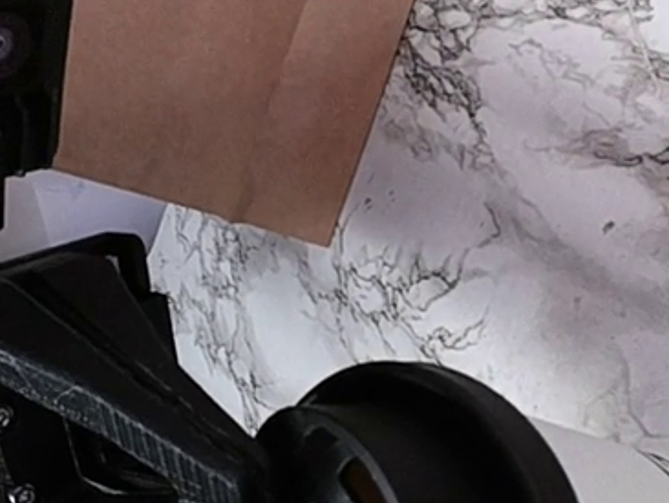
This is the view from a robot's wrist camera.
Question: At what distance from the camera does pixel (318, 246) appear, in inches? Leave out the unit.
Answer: 13.5

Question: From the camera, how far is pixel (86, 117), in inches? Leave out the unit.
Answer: 10.4

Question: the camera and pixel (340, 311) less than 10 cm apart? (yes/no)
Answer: no

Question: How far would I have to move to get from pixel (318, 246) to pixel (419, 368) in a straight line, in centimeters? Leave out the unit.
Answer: 23.8

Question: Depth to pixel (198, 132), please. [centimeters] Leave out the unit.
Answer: 29.3

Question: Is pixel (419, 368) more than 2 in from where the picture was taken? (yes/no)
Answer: yes

